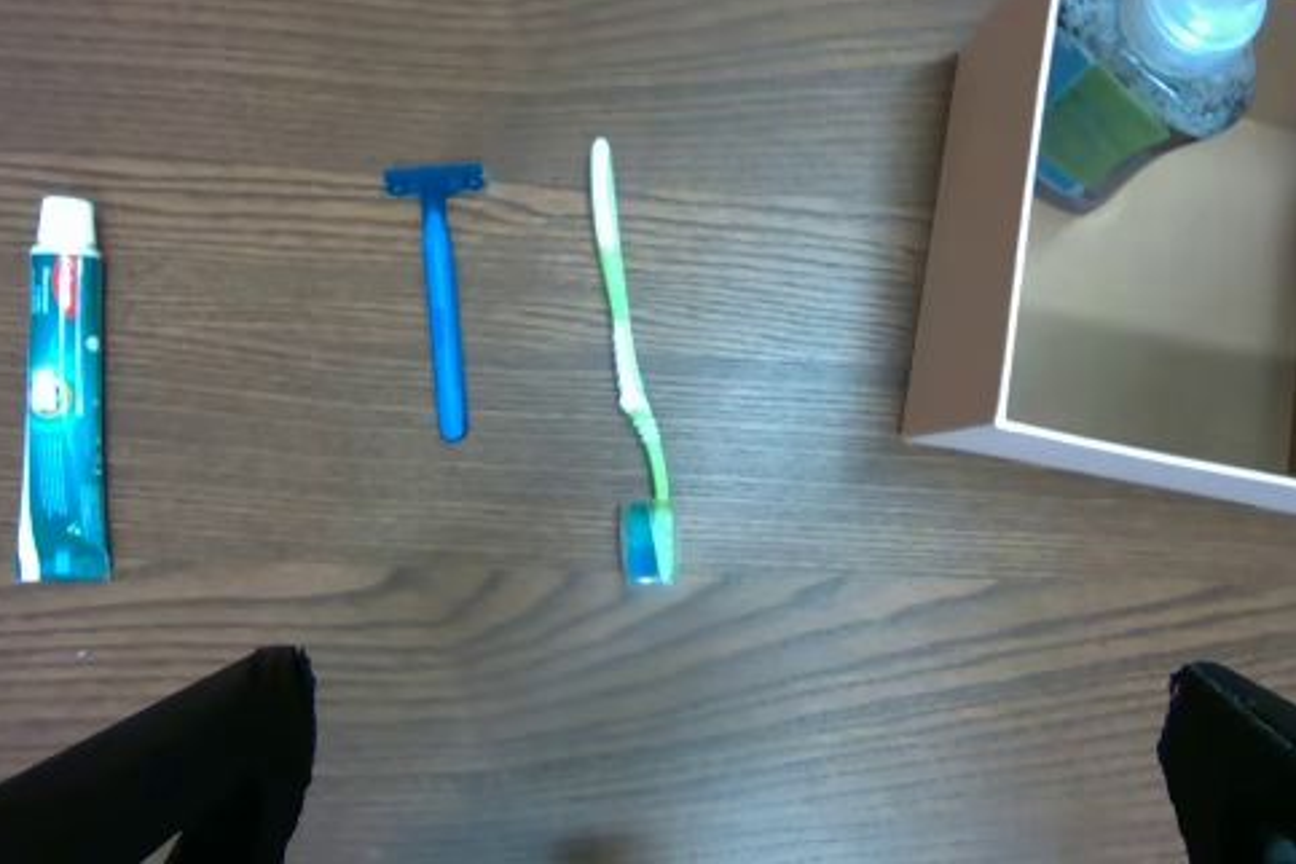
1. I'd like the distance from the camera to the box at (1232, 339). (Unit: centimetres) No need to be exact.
41
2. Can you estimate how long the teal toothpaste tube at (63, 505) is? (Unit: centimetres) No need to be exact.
15
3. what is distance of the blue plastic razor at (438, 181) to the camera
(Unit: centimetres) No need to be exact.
36
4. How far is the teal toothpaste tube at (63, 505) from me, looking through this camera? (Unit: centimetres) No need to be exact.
33
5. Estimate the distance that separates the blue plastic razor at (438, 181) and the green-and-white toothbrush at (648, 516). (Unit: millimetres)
164
